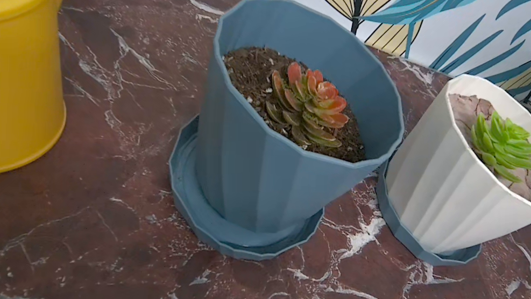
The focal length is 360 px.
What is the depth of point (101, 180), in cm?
26.5
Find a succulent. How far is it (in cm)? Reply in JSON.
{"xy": [305, 104], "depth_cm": 24.4}
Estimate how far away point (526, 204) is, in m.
0.263
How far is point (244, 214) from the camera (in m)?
0.261
